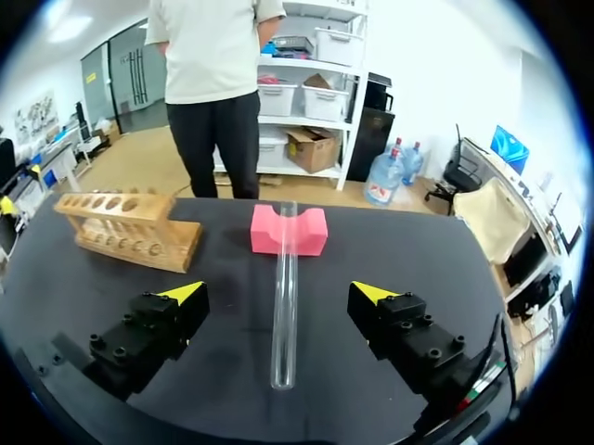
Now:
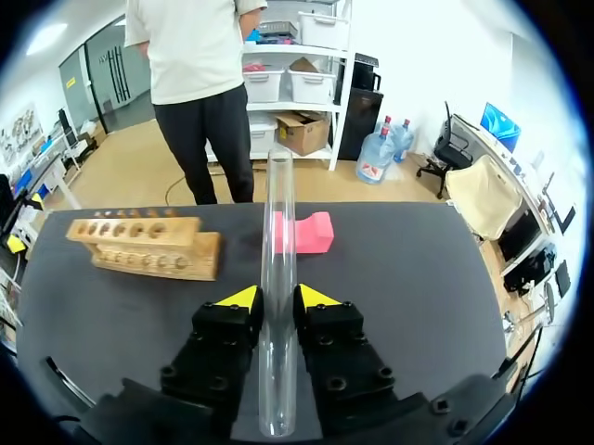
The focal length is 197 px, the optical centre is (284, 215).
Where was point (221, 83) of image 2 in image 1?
[234, 88]
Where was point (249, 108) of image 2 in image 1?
[261, 120]
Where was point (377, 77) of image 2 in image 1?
[389, 97]
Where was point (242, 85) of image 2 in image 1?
[255, 92]
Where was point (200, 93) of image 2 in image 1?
[213, 95]
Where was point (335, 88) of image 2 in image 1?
[348, 107]
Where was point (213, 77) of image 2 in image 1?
[227, 81]
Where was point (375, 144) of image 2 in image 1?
[384, 165]
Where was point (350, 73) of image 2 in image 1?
[363, 92]
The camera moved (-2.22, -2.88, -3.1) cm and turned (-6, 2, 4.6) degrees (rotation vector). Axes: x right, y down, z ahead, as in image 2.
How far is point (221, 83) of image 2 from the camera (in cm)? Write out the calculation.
Same point in image 1: (234, 88)
Lens distortion: too large to triangulate
Estimated depth ≈ 50.5 cm
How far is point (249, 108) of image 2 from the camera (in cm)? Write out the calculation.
Same point in image 1: (261, 120)
Lens distortion: too large to triangulate
Estimated depth ≈ 115.1 cm
